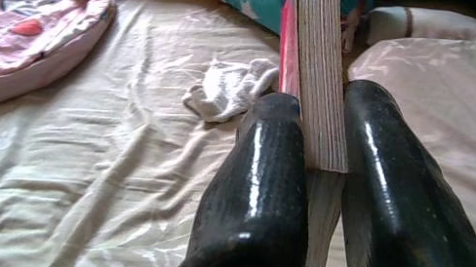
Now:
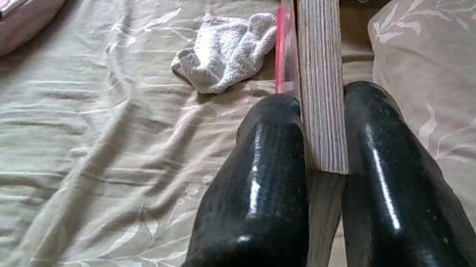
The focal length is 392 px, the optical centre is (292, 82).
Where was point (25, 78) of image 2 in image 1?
[59, 106]
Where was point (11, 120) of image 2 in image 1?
[46, 139]
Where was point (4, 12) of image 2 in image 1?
[47, 51]
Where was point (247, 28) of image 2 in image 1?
[247, 71]
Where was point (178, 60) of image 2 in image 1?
[189, 94]
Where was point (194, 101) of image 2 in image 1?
[201, 128]
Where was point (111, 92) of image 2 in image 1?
[131, 118]
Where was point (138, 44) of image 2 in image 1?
[155, 81]
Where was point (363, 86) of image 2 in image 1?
on the gripper
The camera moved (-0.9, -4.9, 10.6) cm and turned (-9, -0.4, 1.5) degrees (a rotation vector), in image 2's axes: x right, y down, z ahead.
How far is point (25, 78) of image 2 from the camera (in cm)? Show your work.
Same point in image 1: (59, 106)
Lens distortion: small
Corrected for the turn = (59, 106) rotated by (9, 0.4, -1.5) degrees = (62, 50)
Disparity in x = 62 - 25 = 37 px
Pixels from centre = 62 - 292 = -230 px
Depth = (focal length · move right - pixels from centre · move ahead) / disparity = (392 · (-0.9) - (-230) · 10.6) / 37 = (-352.8 - (-2438)) / 37 = 2085.2 / 37 = 56.4 cm
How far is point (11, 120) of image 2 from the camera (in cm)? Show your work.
Same point in image 1: (46, 139)
Lens distortion: small
Corrected for the turn = (46, 139) rotated by (9, 0.4, -1.5) degrees = (53, 83)
Disparity in x = 53 - 11 = 42 px
Pixels from centre = 53 - 292 = -239 px
Depth = (focal length · move right - pixels from centre · move ahead) / disparity = (392 · (-0.9) - (-239) · 10.6) / 42 = (-352.8 - (-2533.4)) / 42 = 2180.6 / 42 = 51.9 cm
